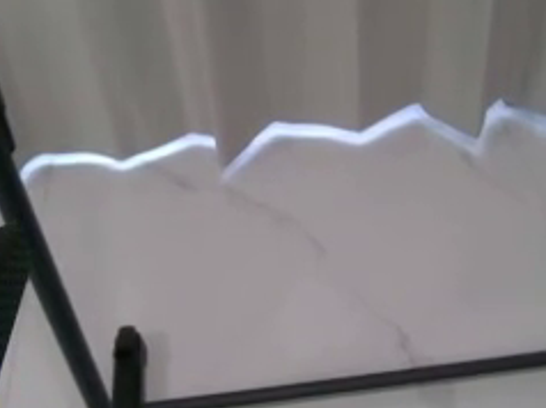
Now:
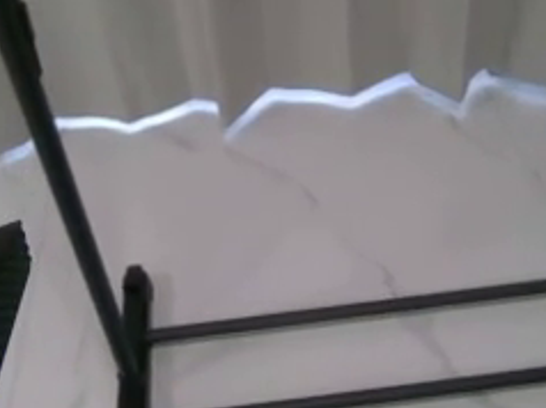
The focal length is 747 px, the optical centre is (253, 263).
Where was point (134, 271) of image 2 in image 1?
[126, 333]
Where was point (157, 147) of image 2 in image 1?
[151, 188]
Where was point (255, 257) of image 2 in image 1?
[258, 316]
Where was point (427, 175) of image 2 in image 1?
[442, 220]
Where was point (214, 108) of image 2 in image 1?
[212, 144]
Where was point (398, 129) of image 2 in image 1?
[409, 167]
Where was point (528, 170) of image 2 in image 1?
out of view
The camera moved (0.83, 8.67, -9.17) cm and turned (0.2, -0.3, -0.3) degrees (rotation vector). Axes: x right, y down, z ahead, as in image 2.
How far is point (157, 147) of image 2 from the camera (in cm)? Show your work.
Match in image 1: (151, 188)
Lens distortion: small
With the camera's turn undone = (151, 188) rotated by (-0.2, 0.3, 0.3) degrees = (155, 190)
Shift in y = 190 − 147 = 43 px
Pixels from centre = 190 − 263 = -73 px
Depth = (focal length × move down − pixels from centre × move ahead) ÷ shift = (747 × 8.67 − (-73) × (-9.17)) ÷ 43 = (6476.49 − 669.41) ÷ 43 = 5807.08 ÷ 43 = 135.0 cm
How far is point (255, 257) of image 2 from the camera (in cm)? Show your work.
Match in image 1: (258, 316)
Lens distortion: small
With the camera's turn undone = (258, 316) rotated by (-0.2, 0.3, 0.3) degrees = (262, 319)
Shift in y = 319 − 257 = 62 px
Pixels from centre = 319 − 263 = 56 px
Depth = (focal length × move down − pixels from centre × move ahead) ÷ shift = (747 × 8.67 − 56 × (-9.17)) ÷ 62 = (6476.49 − (-513.52)) ÷ 62 = 6990.01 ÷ 62 = 112.7 cm
